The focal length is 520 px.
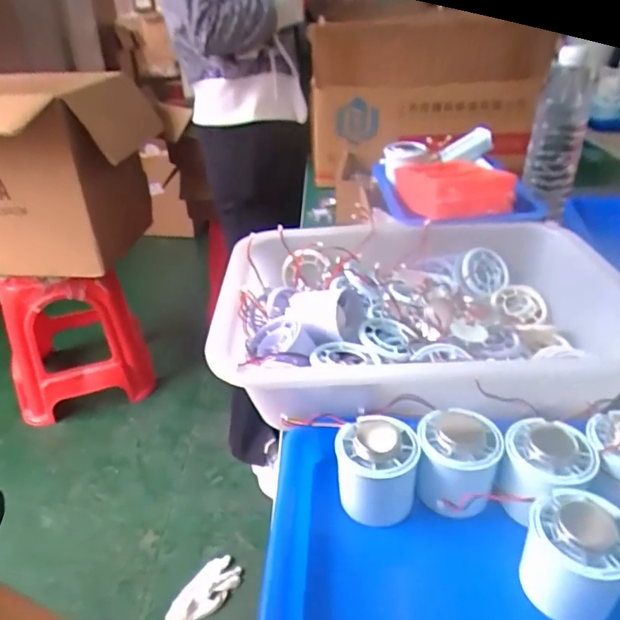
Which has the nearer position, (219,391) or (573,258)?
(573,258)

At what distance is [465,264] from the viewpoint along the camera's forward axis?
0.560 metres

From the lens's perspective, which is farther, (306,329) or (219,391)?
(219,391)

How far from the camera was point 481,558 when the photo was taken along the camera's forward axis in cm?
35.2

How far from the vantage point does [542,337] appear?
465 millimetres

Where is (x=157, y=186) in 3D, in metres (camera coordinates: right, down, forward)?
(-0.636, -0.516, 2.149)

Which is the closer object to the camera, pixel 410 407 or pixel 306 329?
pixel 410 407

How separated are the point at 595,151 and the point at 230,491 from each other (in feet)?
3.707

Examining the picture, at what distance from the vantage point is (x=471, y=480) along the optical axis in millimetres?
327

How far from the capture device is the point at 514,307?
54.0cm

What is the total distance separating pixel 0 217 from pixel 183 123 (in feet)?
1.618

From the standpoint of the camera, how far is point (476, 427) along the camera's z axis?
0.367 meters

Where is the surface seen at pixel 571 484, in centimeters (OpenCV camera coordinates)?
(15.8, 10.5, 31.3)

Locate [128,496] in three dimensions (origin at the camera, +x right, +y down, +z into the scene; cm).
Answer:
(-44.6, 45.8, 127.2)

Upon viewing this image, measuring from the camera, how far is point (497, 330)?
0.464 m

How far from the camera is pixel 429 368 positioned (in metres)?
0.363

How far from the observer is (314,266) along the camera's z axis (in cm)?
56.5

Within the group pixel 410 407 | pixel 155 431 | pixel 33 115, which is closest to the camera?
pixel 410 407

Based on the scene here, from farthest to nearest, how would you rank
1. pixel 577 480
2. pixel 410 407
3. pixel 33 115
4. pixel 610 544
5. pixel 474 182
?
pixel 33 115, pixel 474 182, pixel 410 407, pixel 577 480, pixel 610 544

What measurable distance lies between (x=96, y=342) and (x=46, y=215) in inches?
27.32

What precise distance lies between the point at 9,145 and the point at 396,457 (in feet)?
3.497

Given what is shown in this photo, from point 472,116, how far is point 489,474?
67.7cm

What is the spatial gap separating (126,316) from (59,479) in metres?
0.462
